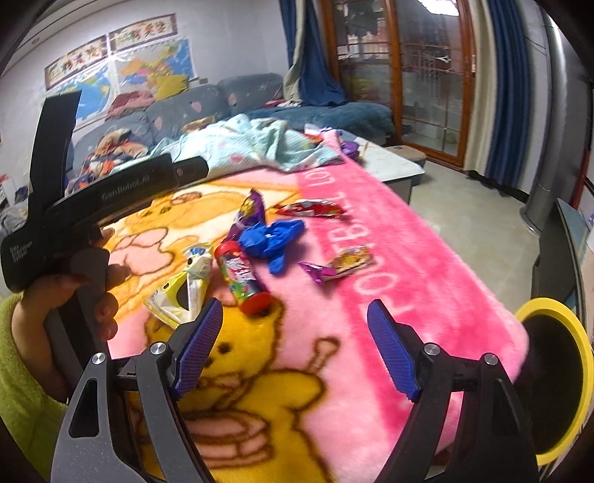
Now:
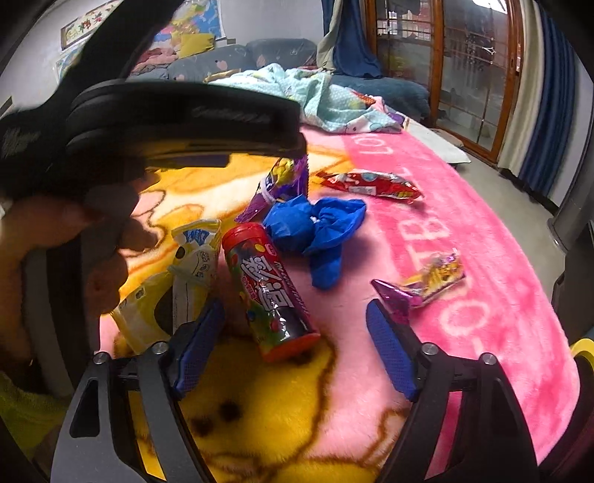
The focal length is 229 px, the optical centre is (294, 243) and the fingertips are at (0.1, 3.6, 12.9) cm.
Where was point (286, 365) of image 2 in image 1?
[255, 316]
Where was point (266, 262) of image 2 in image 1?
[240, 260]
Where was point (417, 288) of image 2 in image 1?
[329, 265]
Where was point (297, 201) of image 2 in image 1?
[258, 226]
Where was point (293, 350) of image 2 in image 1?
[258, 307]
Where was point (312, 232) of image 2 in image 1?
[267, 242]
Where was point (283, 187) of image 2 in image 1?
[249, 218]
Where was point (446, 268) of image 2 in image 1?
[357, 254]
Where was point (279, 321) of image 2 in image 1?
[247, 287]
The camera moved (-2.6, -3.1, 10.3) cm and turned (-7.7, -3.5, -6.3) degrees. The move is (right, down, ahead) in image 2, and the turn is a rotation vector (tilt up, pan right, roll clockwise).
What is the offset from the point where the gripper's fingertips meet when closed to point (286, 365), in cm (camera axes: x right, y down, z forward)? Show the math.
Match in image 1: (255, 316)
Lens distortion: too large to triangulate
Depth ≈ 11.8 cm
Right of the camera ≈ -0.5 cm
Down from the camera ≈ 7.0 cm
Offset = (right, down, depth) − fingertips = (-0.5, 7.0, 11.8) − (0.1, 3.6, 12.9) = (-0.6, 3.4, -1.1) cm
Would the fingertips close on that exact spot? no
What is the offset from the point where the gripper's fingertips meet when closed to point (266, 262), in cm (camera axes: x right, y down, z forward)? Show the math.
Match in image 1: (240, 260)
Lens distortion: small
With the camera's turn undone = (240, 260) rotated by (7.7, 3.5, 6.3) degrees = (255, 224)
Parallax in y = 224 − 262 = -38 px
Pixels from centre = 224 − 243 = -19 px
Depth = (focal length × move down − pixels from centre × move ahead) ÷ parallax = (229 × (-3.1) − (-19) × 10.3) ÷ (-38) = (-709.9 − (-195.7)) ÷ (-38) = -514.2 ÷ (-38) = 13.5 cm
Right of the camera = (x − centre x) × depth ÷ focal length = (266 − 294) × 13.5 ÷ 229 = -1.7 cm
Down from the camera = (y − centre y) × depth ÷ focal length = (262 − 243) × 13.5 ÷ 229 = 1.1 cm
Offset = (right, down, depth) − fingertips = (-1.7, 1.1, 13.5) − (0.1, 3.6, 12.9) = (-1.8, -2.5, 0.6) cm
Would the fingertips close on that exact spot? no
